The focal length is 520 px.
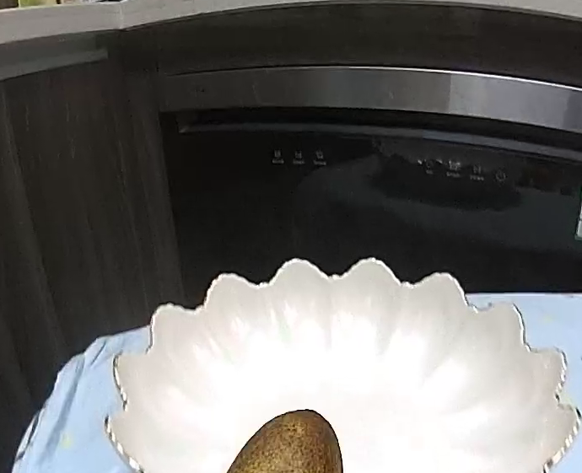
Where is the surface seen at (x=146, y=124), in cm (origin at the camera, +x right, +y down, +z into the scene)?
(-19.5, -16.2, 69.1)

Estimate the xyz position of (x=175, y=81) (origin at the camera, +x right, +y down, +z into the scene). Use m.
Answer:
(-0.146, -0.210, 0.655)

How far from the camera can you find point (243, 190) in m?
0.681

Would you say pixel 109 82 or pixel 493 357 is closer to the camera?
pixel 493 357

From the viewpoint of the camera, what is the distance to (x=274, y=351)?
0.386m

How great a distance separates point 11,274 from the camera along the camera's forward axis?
0.519 m

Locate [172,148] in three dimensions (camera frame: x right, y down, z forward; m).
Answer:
(-0.159, -0.124, 0.695)

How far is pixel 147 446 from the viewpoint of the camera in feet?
0.863

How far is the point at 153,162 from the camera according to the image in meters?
0.710

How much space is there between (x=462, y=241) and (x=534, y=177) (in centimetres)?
11.8

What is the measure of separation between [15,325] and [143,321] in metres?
0.251

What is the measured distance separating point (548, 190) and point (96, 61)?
0.565 metres

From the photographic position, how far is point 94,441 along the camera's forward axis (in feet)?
1.047

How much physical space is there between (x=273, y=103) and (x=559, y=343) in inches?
16.33

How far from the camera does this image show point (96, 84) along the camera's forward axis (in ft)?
2.052

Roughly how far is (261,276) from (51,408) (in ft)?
1.331

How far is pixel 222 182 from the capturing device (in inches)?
27.12

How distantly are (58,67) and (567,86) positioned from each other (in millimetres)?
564

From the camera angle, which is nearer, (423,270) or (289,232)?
(423,270)

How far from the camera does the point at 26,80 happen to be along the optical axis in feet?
1.689

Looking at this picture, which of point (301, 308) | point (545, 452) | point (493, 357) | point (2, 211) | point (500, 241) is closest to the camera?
point (545, 452)

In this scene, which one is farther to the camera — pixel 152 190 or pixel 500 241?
pixel 152 190

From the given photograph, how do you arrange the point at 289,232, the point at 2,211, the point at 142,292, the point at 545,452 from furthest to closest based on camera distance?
the point at 142,292 → the point at 289,232 → the point at 2,211 → the point at 545,452
